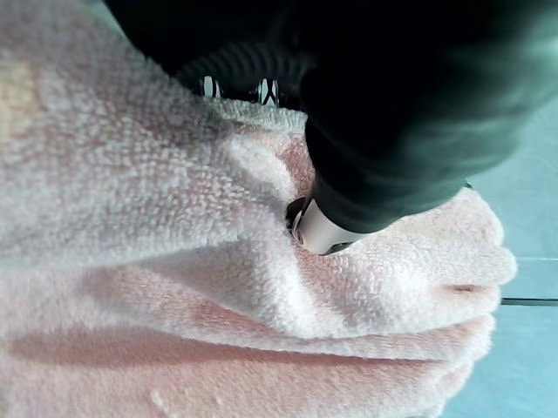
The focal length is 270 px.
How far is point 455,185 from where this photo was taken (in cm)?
6.4

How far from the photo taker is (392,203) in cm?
7.2

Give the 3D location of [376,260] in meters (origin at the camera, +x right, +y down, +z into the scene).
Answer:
(0.034, 0.013, 0.101)

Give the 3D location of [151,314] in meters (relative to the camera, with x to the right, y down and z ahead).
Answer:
(-0.053, 0.035, 0.108)

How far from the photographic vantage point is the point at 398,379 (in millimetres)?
116

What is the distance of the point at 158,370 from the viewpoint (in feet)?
0.377

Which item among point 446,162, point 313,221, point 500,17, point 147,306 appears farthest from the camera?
point 147,306

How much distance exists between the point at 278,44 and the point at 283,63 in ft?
0.083

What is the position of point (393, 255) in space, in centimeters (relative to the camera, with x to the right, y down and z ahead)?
(4.1, 1.1, 10.3)

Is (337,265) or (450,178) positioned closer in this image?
(450,178)

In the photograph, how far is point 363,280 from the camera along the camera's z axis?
0.100 meters

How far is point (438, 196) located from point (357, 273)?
0.042m

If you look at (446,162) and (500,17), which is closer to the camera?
(500,17)

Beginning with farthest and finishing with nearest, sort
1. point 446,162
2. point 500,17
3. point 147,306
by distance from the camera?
point 147,306 > point 446,162 > point 500,17

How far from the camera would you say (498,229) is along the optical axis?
0.347ft

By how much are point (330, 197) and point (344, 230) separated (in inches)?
0.48

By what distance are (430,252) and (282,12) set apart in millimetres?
90

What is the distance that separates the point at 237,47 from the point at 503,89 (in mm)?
75

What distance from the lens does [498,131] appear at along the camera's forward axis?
4.9 cm

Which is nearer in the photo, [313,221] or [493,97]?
[493,97]

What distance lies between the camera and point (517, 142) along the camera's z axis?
2.11 inches

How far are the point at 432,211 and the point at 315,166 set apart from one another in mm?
57

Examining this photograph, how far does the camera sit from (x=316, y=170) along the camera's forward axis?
3.02 inches
